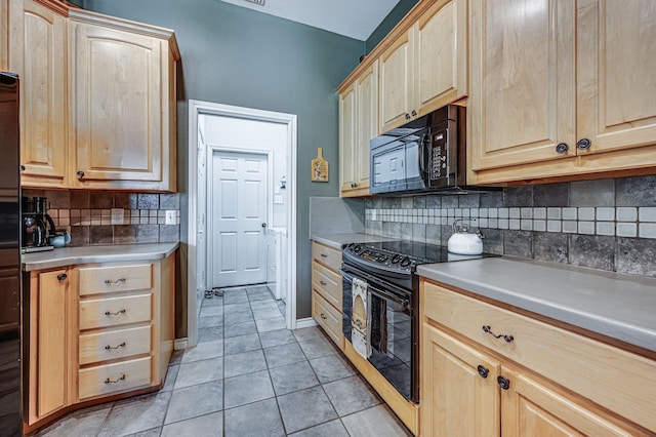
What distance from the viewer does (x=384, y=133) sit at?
1.98 metres

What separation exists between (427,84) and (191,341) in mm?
2634

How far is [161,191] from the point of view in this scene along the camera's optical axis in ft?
6.77

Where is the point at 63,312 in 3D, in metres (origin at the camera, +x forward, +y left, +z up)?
(1.50, 1.44, -0.51)

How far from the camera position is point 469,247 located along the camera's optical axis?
5.06 ft

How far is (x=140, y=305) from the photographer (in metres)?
1.69

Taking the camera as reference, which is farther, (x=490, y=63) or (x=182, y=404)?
(x=182, y=404)

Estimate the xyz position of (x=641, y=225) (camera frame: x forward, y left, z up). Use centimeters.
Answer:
(105, -120, -3)

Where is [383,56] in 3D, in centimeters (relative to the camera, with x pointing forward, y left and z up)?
(207, -42, 121)

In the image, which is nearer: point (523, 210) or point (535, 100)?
point (535, 100)

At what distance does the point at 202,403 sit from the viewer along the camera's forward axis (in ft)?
5.43

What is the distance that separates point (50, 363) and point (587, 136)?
8.67 ft

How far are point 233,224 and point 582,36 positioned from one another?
12.9ft

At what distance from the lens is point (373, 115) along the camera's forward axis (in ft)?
7.25

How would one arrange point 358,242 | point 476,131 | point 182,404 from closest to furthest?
point 476,131 < point 182,404 < point 358,242

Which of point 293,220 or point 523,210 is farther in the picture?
point 293,220

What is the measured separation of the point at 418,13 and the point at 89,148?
2265 mm

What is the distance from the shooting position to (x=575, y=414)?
0.73 metres

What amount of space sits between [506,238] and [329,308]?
1417 mm

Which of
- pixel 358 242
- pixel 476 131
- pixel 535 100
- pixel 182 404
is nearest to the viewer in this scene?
pixel 535 100

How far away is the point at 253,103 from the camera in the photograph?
2.54m

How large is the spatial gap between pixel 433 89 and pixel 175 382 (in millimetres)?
2479

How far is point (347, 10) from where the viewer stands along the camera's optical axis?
8.27 feet
